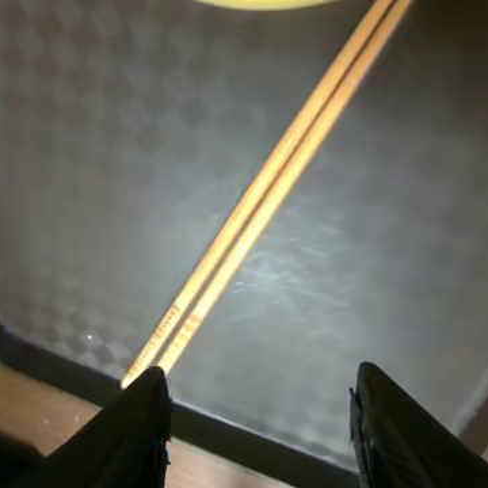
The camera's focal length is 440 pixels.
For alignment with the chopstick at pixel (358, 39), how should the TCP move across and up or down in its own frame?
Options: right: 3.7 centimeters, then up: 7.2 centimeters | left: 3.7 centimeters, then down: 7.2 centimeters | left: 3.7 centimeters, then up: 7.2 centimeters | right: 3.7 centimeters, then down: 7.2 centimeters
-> right: 3.7 centimeters, then up: 7.2 centimeters
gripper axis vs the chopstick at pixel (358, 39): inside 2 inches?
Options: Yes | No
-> No
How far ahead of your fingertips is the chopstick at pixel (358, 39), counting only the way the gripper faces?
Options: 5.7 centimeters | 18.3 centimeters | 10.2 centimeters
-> 10.2 centimeters
